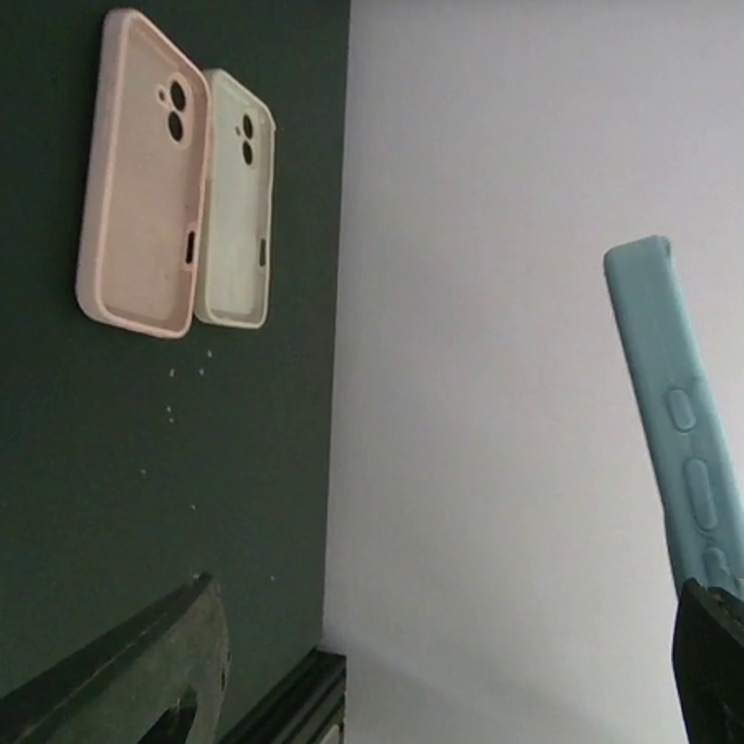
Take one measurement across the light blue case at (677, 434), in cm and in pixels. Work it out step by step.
Physical span ≈ 1.2 cm
Endpoints: (649, 443), (720, 422)
Span in the image = √((720 − 649)² + (443 − 422)²) = 74 px
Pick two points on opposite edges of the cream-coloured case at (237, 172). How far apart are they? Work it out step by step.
Physical span ≈ 15.3 cm
Endpoints: (231, 325), (241, 86)
Span in the image = √((241 − 231)² + (325 − 86)²) = 239 px
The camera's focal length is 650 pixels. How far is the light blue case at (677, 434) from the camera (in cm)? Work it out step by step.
Depth = focal length × physical span / span in the image = 650 × 1.2 / 74 = 10.5 cm
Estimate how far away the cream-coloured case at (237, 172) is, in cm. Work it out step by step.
Depth = focal length × physical span / span in the image = 650 × 15.3 / 239 = 41.6 cm
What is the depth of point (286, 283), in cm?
51.0
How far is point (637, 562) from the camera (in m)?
0.641
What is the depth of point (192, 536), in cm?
39.7
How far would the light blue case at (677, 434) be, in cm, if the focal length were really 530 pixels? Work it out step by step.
Depth = focal length × physical span / span in the image = 530 × 1.2 / 74 = 8.6 cm
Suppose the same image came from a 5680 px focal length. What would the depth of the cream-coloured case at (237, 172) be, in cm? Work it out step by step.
Depth = focal length × physical span / span in the image = 5680 × 15.3 / 239 = 363.6 cm
